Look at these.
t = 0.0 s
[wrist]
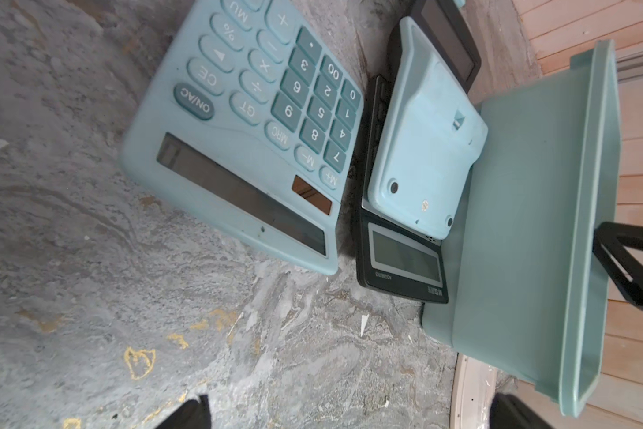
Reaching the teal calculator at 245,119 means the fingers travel 5.2cm left, 7.1cm up and 9.7cm forward.
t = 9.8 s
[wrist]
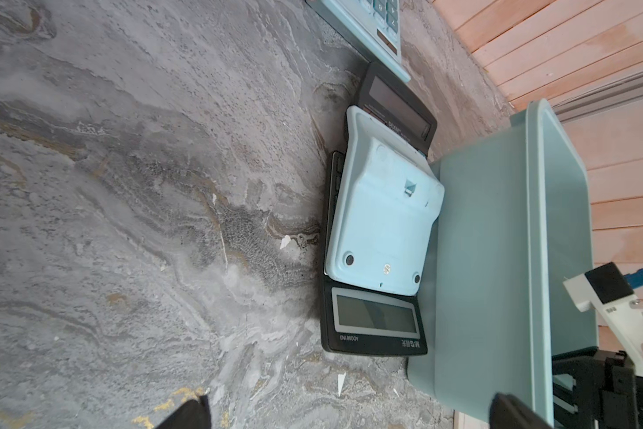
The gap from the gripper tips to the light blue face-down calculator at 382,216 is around 17.0cm.
